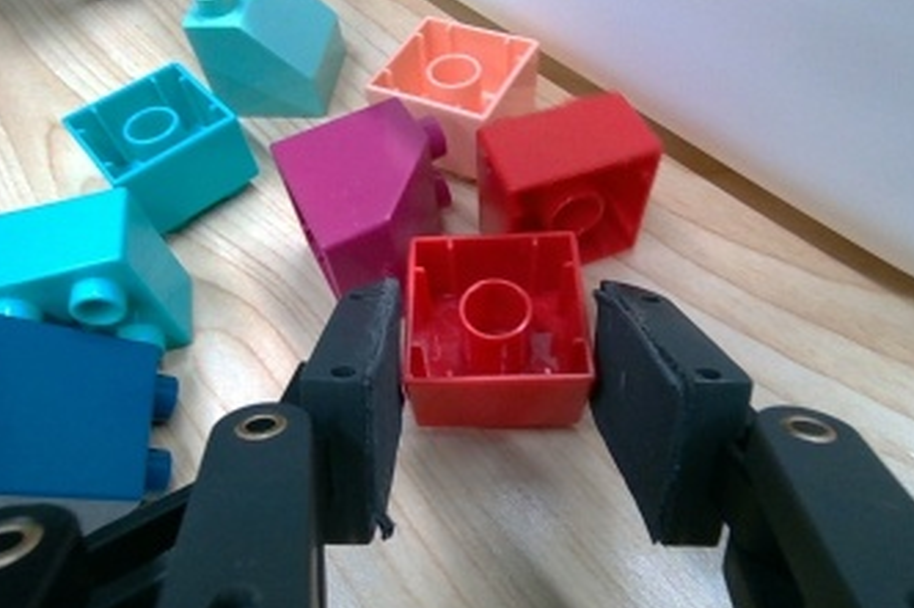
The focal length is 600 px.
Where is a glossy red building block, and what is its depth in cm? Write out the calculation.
Pixel: (571, 155)
Edges: (481, 181), (654, 175)
Size in the image = √((654 − 481)² + (181 − 175)²) = 173 px
Physical size ≈ 3.5 cm
Distance from the camera = focal length × physical size ÷ size in the image = 600 × 3.5 ÷ 173 = 12.1 cm
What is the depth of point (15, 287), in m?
0.106
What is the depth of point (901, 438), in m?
0.110
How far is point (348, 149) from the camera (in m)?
0.117
